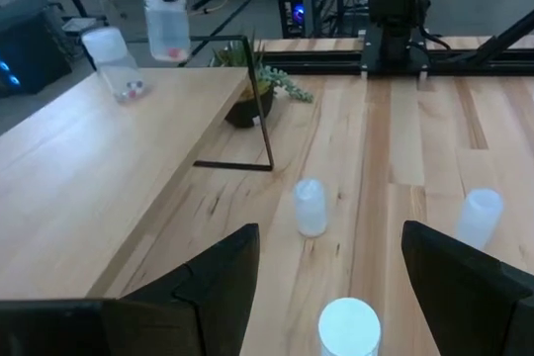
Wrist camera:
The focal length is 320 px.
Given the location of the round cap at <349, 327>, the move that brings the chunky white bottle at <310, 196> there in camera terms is 2.2 centimeters right, 7.8 centimeters down and 12.1 centimeters back.
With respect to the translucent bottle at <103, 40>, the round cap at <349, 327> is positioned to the right in the frame.
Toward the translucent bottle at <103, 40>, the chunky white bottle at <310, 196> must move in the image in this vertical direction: up.
